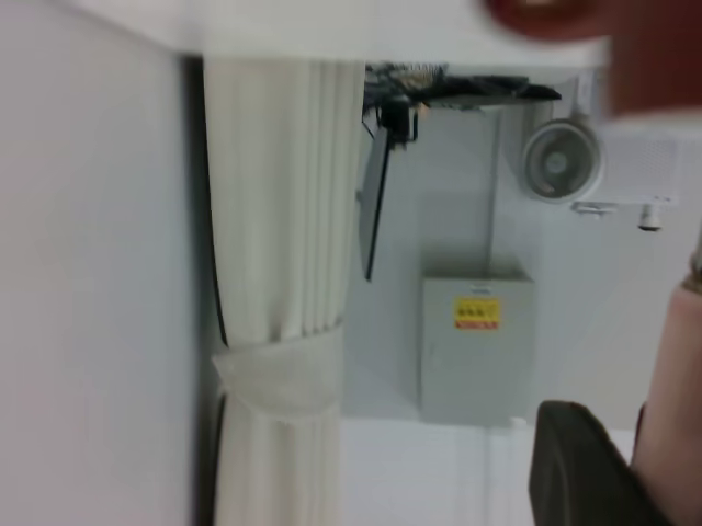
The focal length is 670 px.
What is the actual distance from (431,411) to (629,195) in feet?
4.545

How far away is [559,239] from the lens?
3.219 metres

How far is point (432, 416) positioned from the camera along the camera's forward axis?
132.87 inches

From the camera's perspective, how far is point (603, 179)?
2.927 m

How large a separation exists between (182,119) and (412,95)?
110.6cm

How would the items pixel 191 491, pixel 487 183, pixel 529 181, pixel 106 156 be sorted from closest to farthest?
1. pixel 106 156
2. pixel 191 491
3. pixel 529 181
4. pixel 487 183

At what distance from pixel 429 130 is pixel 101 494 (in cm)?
284.1

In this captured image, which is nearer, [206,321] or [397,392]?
[206,321]

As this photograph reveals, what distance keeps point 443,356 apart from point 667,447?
3256 millimetres

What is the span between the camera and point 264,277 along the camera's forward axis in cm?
76.9

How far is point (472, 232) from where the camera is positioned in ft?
10.670

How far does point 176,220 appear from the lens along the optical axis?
72.7 centimetres

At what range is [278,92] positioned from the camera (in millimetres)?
726

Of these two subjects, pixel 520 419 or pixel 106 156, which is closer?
pixel 106 156

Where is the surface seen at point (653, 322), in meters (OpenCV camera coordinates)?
(1.478, 0.260, 3.231)

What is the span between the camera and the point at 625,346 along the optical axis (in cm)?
325.8

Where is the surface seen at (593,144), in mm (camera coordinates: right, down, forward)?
(928, -466, 2509)

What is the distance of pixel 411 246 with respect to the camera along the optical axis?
3304mm

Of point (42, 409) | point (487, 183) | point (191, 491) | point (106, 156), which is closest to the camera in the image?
point (42, 409)

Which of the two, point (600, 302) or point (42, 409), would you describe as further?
point (600, 302)

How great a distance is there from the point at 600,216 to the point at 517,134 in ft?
1.822

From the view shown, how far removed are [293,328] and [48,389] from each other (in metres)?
0.332

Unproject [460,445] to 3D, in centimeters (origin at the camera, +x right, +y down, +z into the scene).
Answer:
(58.4, 90.1, 340.5)
